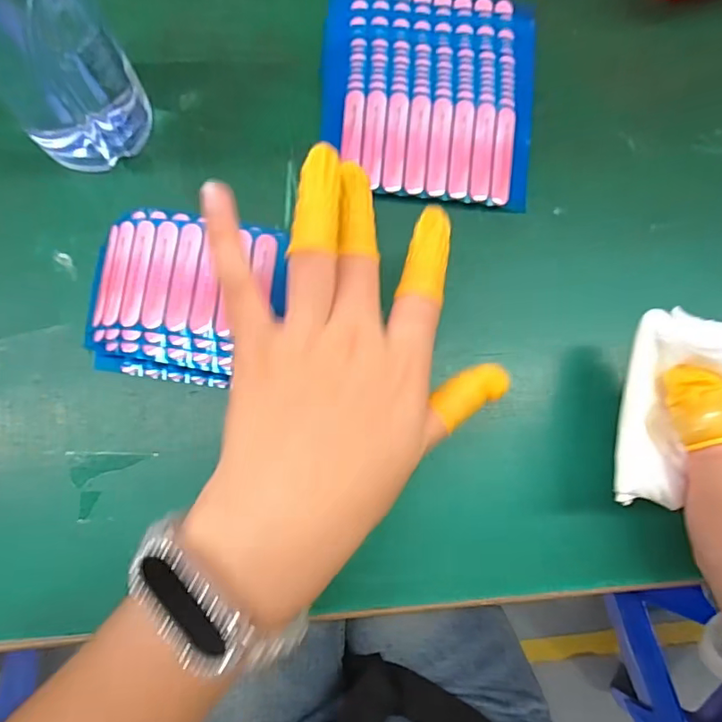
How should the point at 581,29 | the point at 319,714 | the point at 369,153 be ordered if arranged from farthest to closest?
the point at 319,714 → the point at 581,29 → the point at 369,153

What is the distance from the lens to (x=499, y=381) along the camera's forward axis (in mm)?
234

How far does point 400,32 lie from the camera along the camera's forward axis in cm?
30.1

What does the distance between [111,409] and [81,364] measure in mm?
28

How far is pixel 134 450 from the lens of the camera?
26.1 centimetres

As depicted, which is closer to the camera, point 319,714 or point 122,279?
point 122,279

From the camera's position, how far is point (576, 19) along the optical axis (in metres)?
0.322

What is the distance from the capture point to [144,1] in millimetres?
317

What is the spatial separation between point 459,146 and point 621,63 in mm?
121

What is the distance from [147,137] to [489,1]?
0.684 ft

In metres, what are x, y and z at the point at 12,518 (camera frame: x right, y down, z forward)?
(-0.173, 0.079, 0.255)

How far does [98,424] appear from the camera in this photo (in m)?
0.262

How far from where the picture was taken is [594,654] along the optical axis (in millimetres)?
964

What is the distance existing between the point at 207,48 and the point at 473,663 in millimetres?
465

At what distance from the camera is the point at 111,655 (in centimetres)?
18.9

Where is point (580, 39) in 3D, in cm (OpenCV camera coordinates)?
(12.8, -18.6, 32.0)

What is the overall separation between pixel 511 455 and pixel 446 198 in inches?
5.56

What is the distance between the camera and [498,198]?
0.290 metres

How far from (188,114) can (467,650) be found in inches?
16.86

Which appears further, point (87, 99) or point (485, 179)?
point (485, 179)

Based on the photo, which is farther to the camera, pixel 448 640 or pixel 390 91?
pixel 448 640

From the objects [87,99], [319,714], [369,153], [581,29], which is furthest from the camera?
[319,714]

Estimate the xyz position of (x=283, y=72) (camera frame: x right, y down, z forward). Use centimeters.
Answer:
(-4.3, -16.1, 30.8)
